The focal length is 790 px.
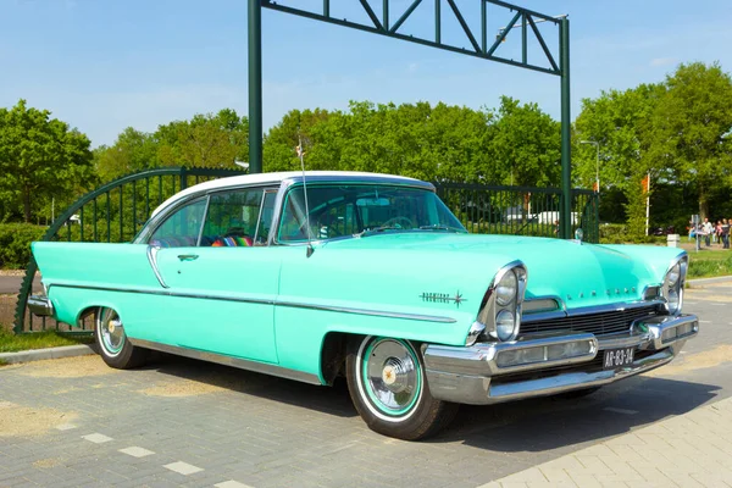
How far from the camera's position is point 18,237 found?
2317cm

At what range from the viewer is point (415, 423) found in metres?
4.81

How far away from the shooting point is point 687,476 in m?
4.21

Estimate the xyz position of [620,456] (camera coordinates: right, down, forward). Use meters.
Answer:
(1.46, 1.22, 4.55)

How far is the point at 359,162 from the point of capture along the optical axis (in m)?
51.1

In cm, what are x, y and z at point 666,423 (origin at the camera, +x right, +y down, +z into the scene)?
(203, 122, 535)

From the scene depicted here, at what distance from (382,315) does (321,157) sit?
166 ft

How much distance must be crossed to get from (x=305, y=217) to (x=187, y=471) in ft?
6.60

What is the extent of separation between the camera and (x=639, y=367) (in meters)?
5.25

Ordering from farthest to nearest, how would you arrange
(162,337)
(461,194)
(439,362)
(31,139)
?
(31,139) → (461,194) → (162,337) → (439,362)

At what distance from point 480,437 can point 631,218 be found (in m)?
45.1

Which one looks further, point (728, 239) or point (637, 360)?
point (728, 239)

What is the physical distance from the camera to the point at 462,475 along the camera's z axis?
4281mm

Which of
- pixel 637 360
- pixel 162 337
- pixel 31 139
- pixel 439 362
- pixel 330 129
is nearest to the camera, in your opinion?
pixel 439 362

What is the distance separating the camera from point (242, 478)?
425 centimetres

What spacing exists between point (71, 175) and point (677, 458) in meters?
44.0

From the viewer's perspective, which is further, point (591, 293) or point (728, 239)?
point (728, 239)

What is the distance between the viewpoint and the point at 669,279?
5.68 m

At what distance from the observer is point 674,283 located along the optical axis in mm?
5762

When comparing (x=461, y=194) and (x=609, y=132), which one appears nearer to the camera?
(x=461, y=194)

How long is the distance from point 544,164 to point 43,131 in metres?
33.2

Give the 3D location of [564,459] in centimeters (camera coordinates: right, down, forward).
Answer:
(112, 121, 446)

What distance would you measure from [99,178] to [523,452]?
46.0 m
